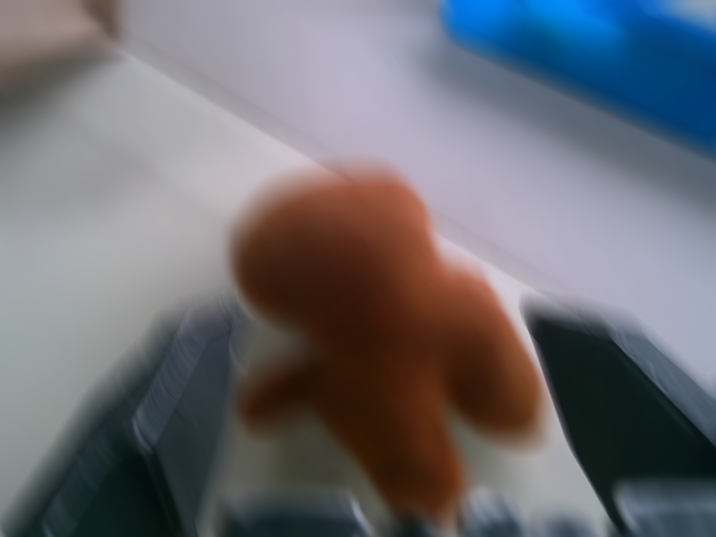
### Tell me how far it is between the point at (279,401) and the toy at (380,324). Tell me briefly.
Approximately 3.8cm.

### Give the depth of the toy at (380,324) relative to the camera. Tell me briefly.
Depth: 11.6cm.

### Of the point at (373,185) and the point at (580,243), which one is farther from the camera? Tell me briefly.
I think the point at (580,243).

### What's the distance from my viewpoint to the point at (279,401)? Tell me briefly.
Depth: 12.6cm.

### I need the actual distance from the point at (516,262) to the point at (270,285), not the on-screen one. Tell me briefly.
That's roughly 10.8cm.

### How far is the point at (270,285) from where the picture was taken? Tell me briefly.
That's 12.3cm.

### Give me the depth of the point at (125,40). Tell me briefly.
Maybe 22.9cm.

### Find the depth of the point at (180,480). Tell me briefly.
The camera is 6.5cm from the point at (180,480).

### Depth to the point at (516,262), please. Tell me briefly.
About 18.2cm from the camera.

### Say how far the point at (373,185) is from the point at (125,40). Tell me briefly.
That's roughly 18.7cm.

